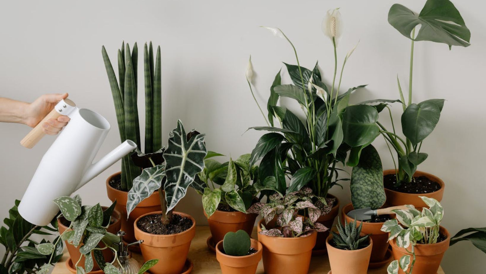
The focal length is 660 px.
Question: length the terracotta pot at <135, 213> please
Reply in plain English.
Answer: Looks like 0.17 m.

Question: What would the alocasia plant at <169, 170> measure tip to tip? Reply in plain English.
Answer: That's around 0.25 m.

